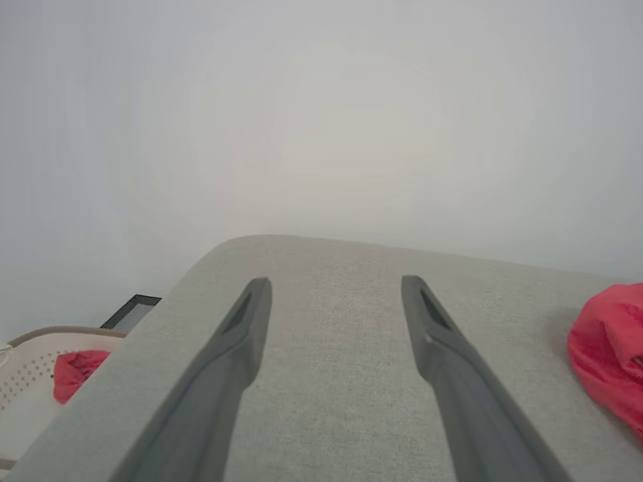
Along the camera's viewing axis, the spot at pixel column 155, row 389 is 288 millimetres out.
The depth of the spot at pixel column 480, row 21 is 463 millimetres.
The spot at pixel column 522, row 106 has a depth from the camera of 516 millimetres.
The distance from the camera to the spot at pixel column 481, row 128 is 543 millimetres.
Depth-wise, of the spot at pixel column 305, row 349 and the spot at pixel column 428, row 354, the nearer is the spot at pixel column 428, row 354.
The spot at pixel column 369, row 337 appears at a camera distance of 327 millimetres.
